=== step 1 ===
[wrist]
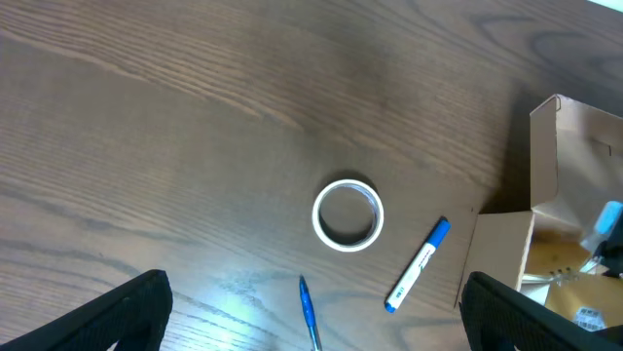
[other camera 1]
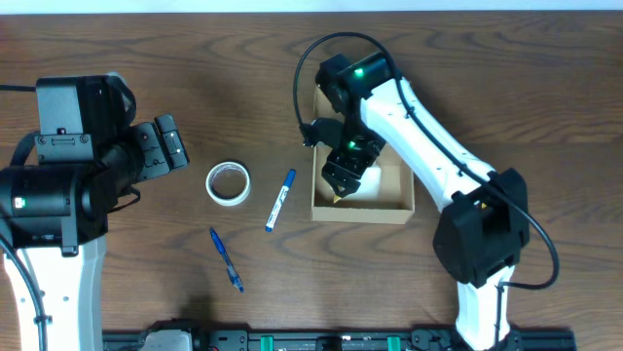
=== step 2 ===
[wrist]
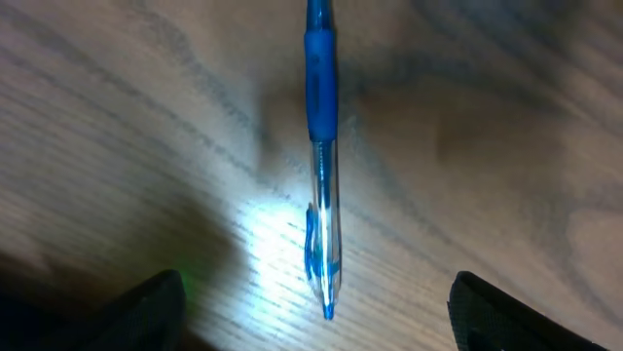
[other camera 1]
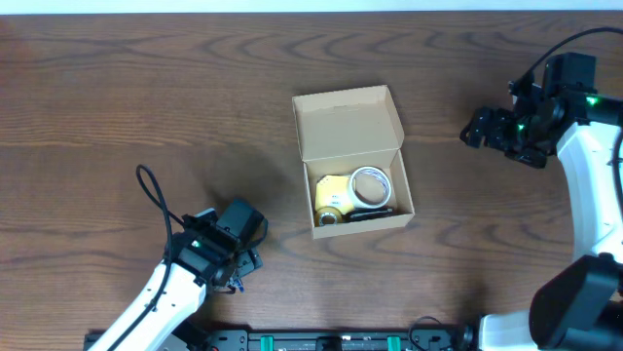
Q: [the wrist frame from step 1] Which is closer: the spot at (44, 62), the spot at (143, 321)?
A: the spot at (143, 321)
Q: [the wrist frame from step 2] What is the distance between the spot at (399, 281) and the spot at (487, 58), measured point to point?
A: about 0.106 m
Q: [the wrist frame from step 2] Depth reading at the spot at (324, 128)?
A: about 0.123 m
